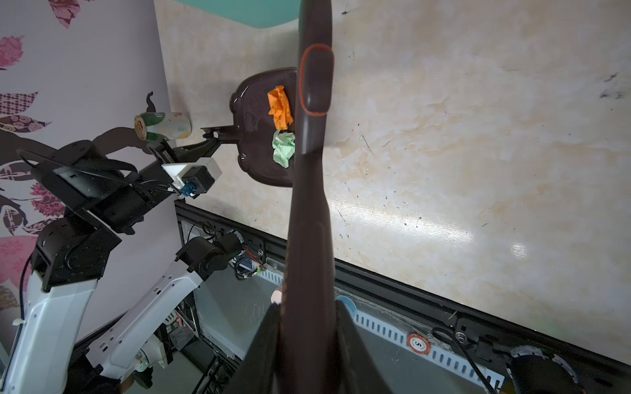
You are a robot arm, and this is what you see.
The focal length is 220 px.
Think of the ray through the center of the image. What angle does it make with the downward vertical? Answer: 34 deg
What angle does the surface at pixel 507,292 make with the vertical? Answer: 90 deg
